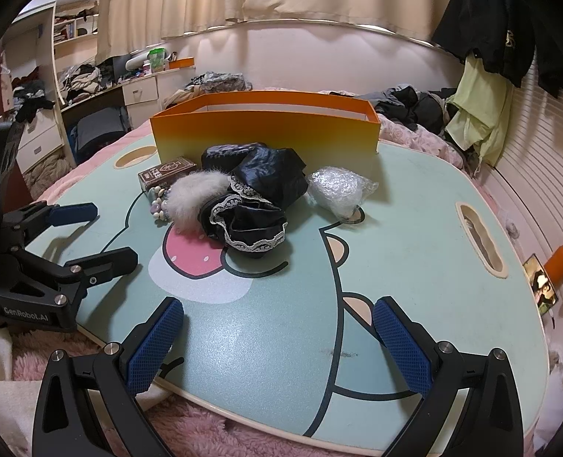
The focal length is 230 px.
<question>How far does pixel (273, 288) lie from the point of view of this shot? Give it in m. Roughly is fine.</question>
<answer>~0.13 m</answer>
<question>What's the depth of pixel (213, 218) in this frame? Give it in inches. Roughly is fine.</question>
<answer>~6 in</answer>
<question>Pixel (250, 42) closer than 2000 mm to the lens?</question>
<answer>yes</answer>
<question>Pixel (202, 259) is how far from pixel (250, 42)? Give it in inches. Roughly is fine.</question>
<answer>~62 in</answer>
